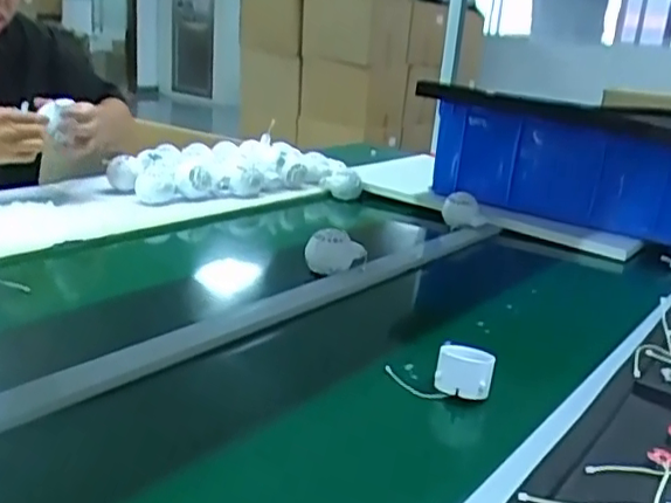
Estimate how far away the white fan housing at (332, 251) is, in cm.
95.4
